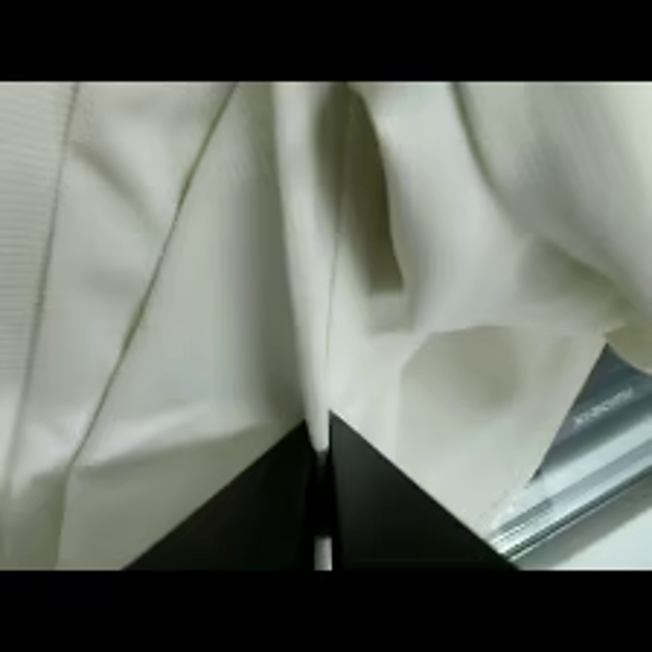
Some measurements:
Q: The surface at (563, 472): less than 20cm from camera? Answer yes or no.
A: no
Q: Say the depth of the surface at (586, 542). In centimetres, please. Round it.
A: 30cm
Q: hey which is further back, the surface at (621, 371) or the surface at (641, 475)
A: the surface at (641, 475)
Q: How far does the surface at (647, 423) lie from the point of view of this shot, in centimetres? Round it.
A: 30cm
Q: Need depth of the surface at (618, 429) from the camera. In centimetres, please. Round it.
A: 29cm
Q: In this picture, how far from the camera is the surface at (554, 507), in centimetres? Round it.
A: 29cm
